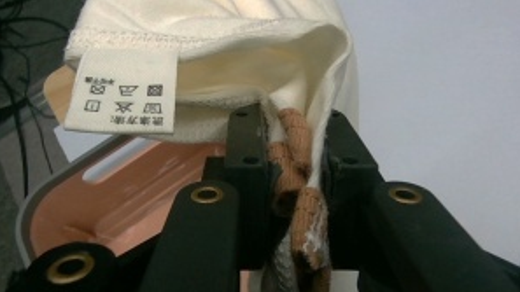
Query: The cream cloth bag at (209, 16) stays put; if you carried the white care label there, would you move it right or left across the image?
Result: Right.
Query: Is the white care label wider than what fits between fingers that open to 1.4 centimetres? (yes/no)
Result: Yes.
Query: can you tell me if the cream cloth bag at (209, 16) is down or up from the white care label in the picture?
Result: Up.
